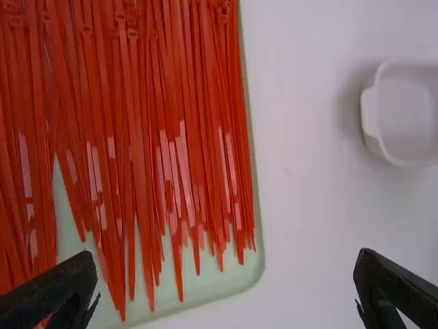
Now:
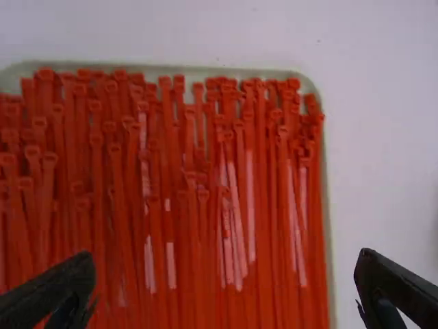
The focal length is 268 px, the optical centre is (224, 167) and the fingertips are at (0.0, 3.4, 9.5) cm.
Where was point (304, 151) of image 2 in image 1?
[222, 10]
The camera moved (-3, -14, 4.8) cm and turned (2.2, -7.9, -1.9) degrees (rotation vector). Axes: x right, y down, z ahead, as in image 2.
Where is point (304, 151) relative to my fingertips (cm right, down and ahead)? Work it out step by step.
Same point in image 1: (222, 10)
Lens distortion: small
With the camera's turn undone = (222, 10) rotated by (-2.2, 7.9, 1.9) degrees = (264, 23)
Parallax in y = 23 - 151 = -128 px
Pixels from centre = 23 - 167 = -144 px
Depth = (focal length * move down - pixels from centre * move ahead) / parallax = (268 * (-14) - (-144) * 4.8) / (-128) = (-3752 - (-691.2)) / (-128) = -3060.8 / (-128) = 23.9 cm
Right of the camera = (x - centre x) * depth / focal length = (304 - 224) * 23.9 / 268 = 7.1 cm
Down from the camera = (y - centre y) * depth / focal length = (151 - 167) * 23.9 / 268 = -1.4 cm
Offset = (right, down, depth) - fingertips = (7.1, -1.4, 23.9) - (0.0, 3.4, 9.5) = (7.1, -4.8, 14.4) cm
Between the fingers? no
